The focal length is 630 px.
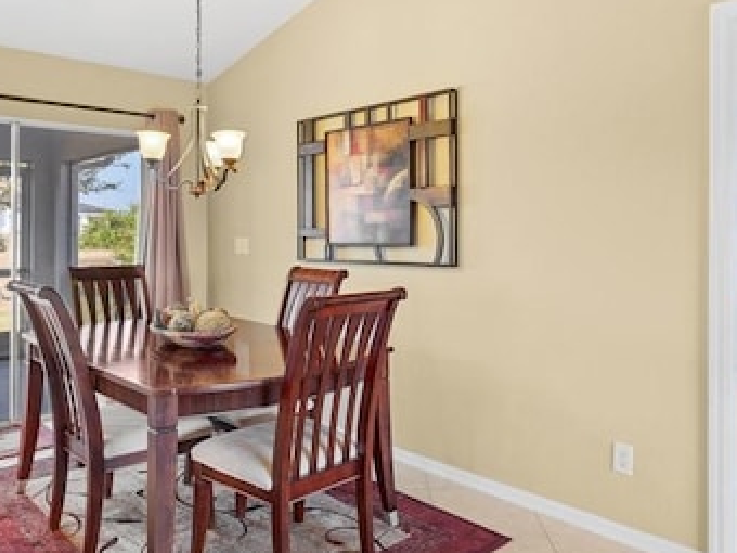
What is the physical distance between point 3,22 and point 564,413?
3.81m

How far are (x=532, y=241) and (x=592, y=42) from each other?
0.91 metres

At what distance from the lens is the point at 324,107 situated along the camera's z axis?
3.88m

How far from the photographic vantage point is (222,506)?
9.75 ft

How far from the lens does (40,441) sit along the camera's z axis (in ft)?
12.5

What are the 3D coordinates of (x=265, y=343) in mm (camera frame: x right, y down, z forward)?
(-447, 285, 2762)

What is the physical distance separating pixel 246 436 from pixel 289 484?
34cm

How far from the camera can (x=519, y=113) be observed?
2.90 m

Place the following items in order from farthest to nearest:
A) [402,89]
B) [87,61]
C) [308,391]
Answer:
[87,61] → [402,89] → [308,391]

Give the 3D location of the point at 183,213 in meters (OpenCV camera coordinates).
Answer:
(-1.42, -0.49, 4.78)

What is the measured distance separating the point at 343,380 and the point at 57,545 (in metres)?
1.37

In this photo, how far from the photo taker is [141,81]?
458 cm

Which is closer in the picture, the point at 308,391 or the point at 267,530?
the point at 308,391

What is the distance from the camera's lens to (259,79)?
4390mm

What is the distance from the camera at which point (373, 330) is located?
2347 mm

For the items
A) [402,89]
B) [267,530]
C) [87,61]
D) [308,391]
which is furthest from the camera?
[87,61]

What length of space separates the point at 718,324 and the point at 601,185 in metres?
0.71

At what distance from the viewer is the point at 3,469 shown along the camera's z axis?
338 cm

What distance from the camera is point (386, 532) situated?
2.72 m

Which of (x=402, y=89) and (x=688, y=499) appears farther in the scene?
(x=402, y=89)

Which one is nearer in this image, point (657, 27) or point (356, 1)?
point (657, 27)

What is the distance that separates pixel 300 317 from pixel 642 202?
58.0 inches

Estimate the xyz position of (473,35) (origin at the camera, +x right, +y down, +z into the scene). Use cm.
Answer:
(53, -121, 305)
